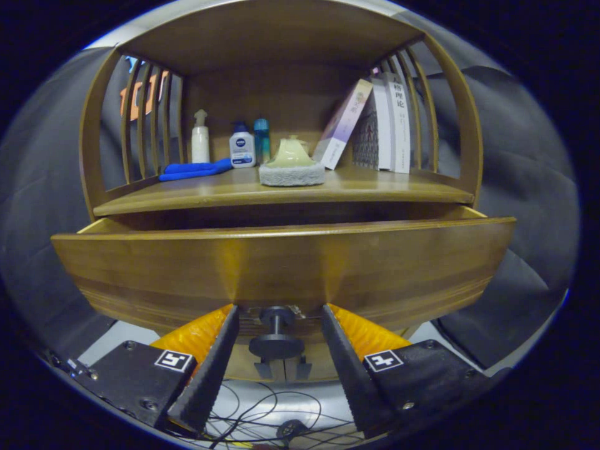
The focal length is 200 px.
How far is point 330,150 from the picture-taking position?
1.123 ft

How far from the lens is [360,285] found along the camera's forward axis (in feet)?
0.446

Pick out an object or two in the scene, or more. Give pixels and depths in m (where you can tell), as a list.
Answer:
- blue cloth (194, 169): 0.358 m
- drawer (279, 262): 0.122 m
- teal bottle (261, 139): 0.443 m
- white pump bottle (200, 137): 0.411 m
- wooden cabinet (94, 156)

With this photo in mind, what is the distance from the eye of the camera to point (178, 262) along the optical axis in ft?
0.387

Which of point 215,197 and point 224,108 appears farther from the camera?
point 224,108

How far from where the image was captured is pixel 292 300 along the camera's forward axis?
0.450 feet

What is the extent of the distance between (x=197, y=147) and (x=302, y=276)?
18.18 inches

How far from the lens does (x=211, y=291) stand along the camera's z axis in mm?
130

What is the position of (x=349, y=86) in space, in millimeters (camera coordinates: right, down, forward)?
(147, -441, 414)

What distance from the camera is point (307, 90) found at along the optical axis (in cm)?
41.8

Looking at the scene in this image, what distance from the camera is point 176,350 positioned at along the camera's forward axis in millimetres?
69

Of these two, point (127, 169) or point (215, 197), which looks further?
point (127, 169)

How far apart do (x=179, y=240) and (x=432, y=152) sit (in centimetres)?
38.5

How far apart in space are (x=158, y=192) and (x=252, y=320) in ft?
0.757

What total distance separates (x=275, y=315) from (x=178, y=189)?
0.223 meters

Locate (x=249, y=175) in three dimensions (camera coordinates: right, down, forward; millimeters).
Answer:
(-80, -93, 310)

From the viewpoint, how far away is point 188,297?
0.435 feet

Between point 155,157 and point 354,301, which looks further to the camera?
point 155,157
